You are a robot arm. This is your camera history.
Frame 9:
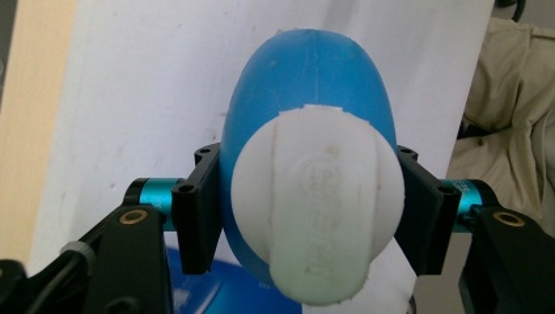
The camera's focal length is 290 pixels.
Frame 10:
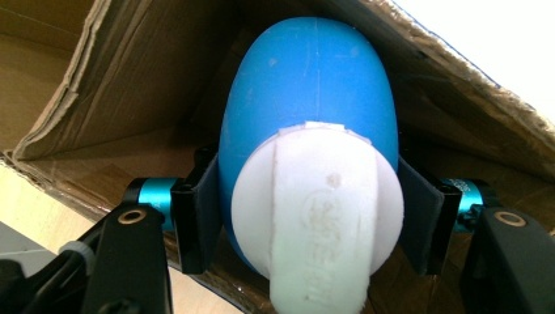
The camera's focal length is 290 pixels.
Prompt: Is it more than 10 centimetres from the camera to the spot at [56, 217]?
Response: Yes.

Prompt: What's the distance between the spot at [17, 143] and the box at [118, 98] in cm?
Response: About 3.6 centimetres.

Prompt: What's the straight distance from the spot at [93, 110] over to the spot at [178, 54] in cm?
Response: About 5.9 centimetres.

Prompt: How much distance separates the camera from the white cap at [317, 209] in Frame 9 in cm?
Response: About 5.6 centimetres.

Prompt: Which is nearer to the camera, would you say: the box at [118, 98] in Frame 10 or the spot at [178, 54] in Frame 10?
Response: The box at [118, 98] in Frame 10.

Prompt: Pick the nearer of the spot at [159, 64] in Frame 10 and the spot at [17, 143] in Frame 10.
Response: The spot at [17, 143] in Frame 10.

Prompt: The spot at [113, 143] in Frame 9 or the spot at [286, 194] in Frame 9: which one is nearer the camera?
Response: The spot at [286, 194] in Frame 9.

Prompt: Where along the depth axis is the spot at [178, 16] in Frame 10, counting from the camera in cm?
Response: About 12.0 centimetres.

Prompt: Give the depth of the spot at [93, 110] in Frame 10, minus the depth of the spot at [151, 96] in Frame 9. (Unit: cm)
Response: -25.9 centimetres.

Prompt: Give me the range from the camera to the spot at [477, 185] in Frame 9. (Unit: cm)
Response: About 8.5 centimetres.

